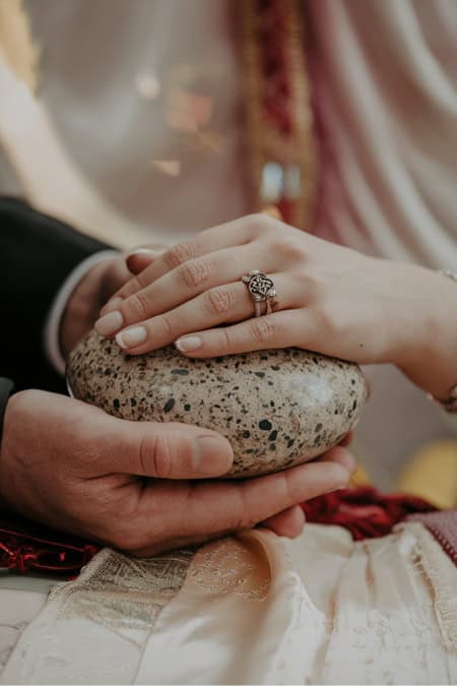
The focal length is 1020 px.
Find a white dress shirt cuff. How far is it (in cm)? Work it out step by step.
Pixel: (62, 304)
Opposite edges: (48, 359), (95, 252)
Size in the image = √((95 - 48)² + (359 - 252)²) = 117 px
Real size ≈ 7.4 cm
Distance = focal length · real size / size in the image = 1020 · 7.4 / 117 = 64.5 cm
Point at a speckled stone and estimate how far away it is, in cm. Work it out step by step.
Pixel: (230, 397)
Opposite edges: (67, 373), (357, 416)
Size in the image = √((357 - 67)² + (416 - 373)²) = 293 px
Real size ≈ 13.4 cm
Distance = focal length · real size / size in the image = 1020 · 13.4 / 293 = 46.6 cm
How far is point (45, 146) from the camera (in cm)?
83.2
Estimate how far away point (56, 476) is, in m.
0.462
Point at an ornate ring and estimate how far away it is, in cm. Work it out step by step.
Pixel: (261, 291)
Opposite edges: (252, 269), (269, 313)
Size in the image = √((269 - 252)² + (313 - 269)²) = 47 px
Real size ≈ 2.2 cm
Distance = focal length · real size / size in the image = 1020 · 2.2 / 47 = 47.7 cm
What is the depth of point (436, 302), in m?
0.552
